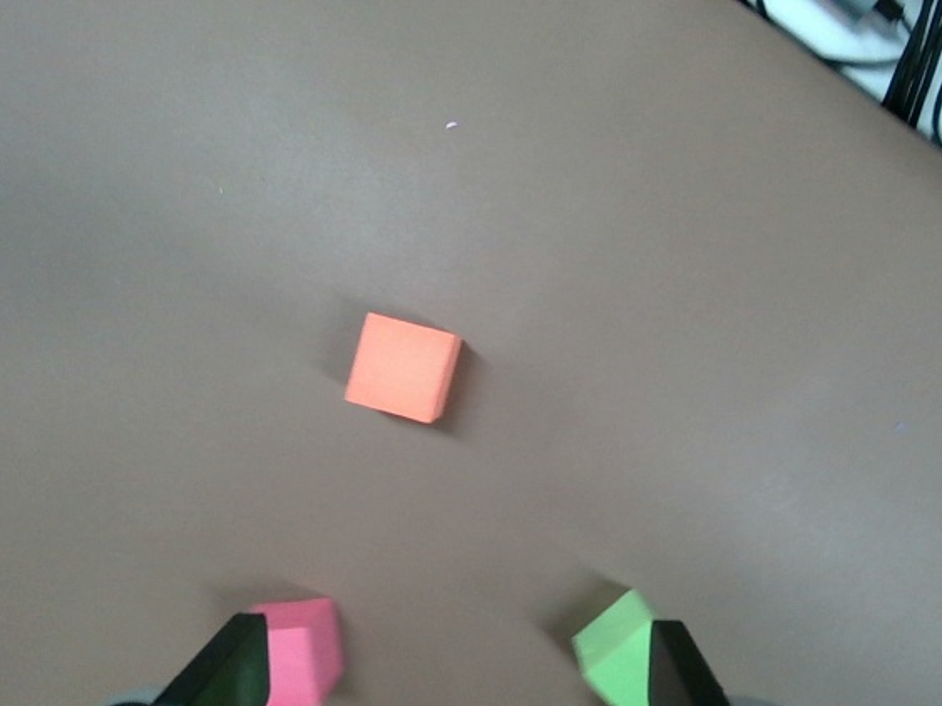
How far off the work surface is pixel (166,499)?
approximately 0.000 m
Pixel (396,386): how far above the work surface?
approximately 0.058 m
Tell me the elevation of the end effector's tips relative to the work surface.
approximately 0.333 m
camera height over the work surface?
approximately 0.492 m
